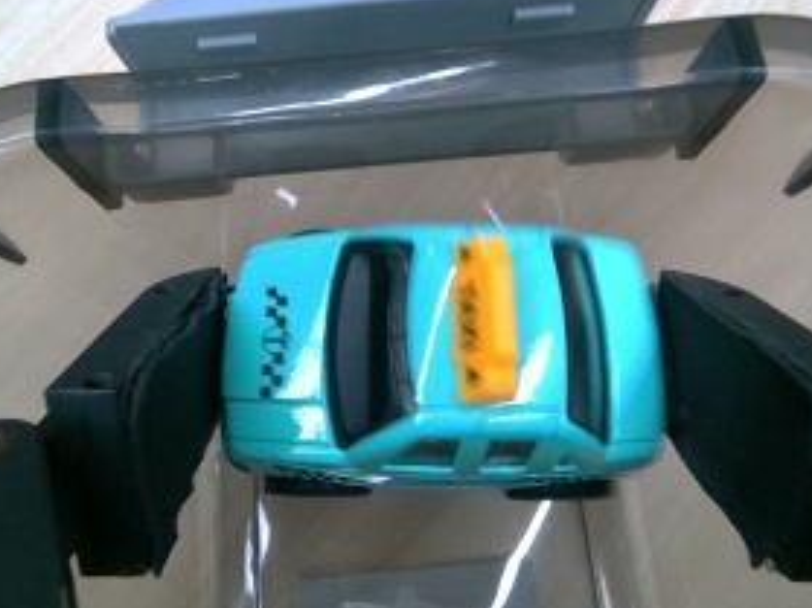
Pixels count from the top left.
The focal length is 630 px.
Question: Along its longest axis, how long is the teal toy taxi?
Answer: 61 millimetres

